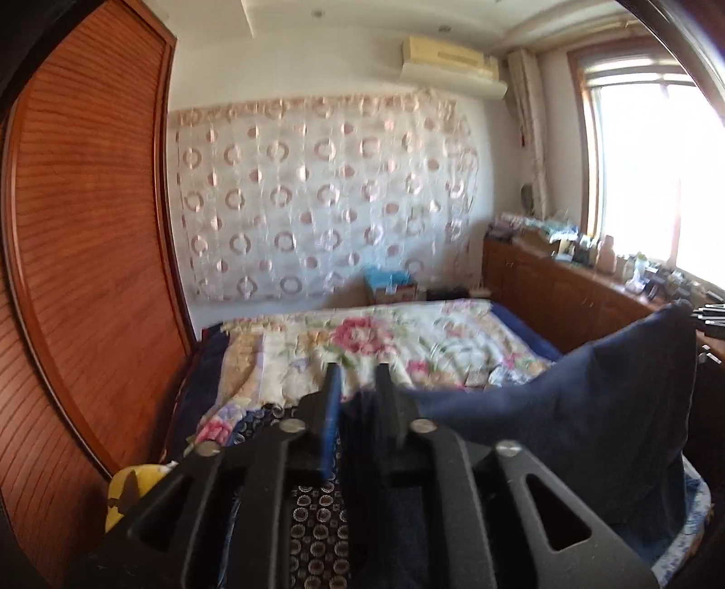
pixel <378, 198> camera depth	6.0 ft
pixel <299, 112> depth estimate	4.9 ft
distance from camera to pixel <173, 312>	2.9 ft
Distance (pixel <173, 312>, pixel <460, 243>)	6.4 ft
pixel <406, 292> range from camera	6.1 ft
